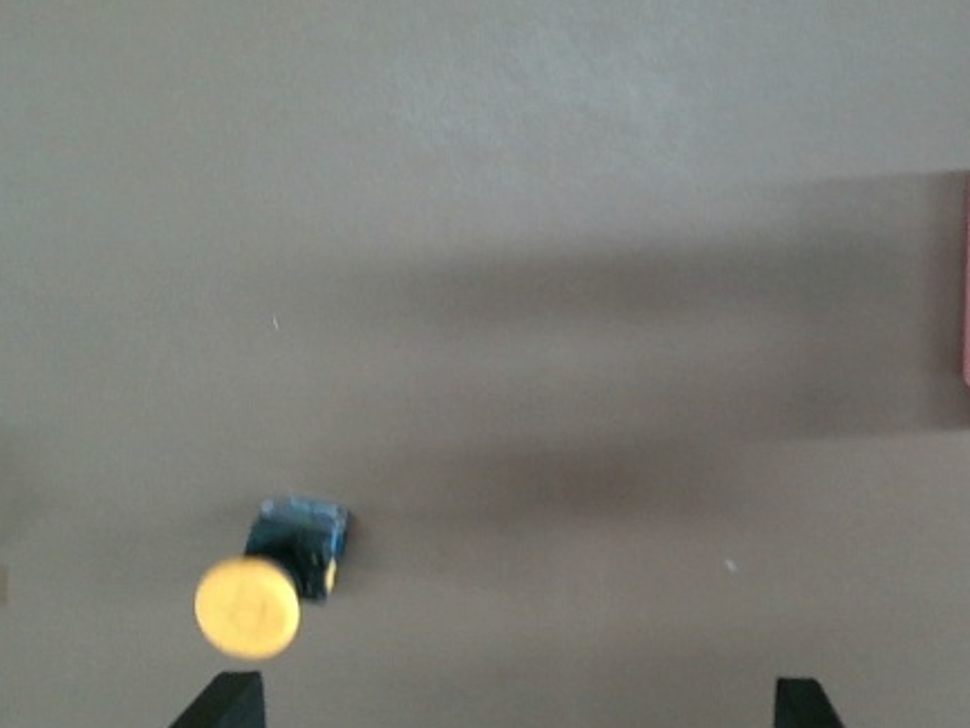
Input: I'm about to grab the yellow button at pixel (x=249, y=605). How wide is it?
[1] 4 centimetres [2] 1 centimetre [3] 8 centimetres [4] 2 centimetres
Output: [1] 4 centimetres
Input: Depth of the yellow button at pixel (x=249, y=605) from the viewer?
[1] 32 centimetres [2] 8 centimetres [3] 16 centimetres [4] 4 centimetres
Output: [1] 32 centimetres
